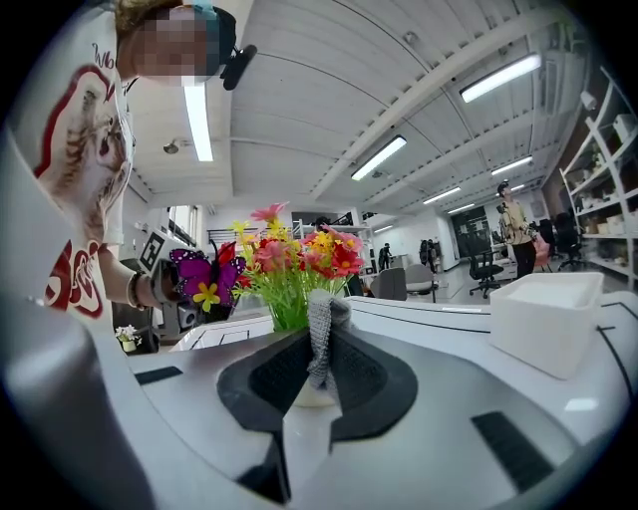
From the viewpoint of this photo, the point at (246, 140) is 5.8 feet away.
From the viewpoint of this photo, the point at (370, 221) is 15.5 feet away.
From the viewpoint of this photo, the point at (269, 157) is 7.7 feet away.
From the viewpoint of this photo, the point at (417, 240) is 14.8 feet away.
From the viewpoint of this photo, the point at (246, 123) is 5.1 feet away.
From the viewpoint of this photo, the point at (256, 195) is 11.3 feet away.
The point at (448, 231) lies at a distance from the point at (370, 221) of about 9.9 feet.
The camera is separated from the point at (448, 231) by 14.7 feet.
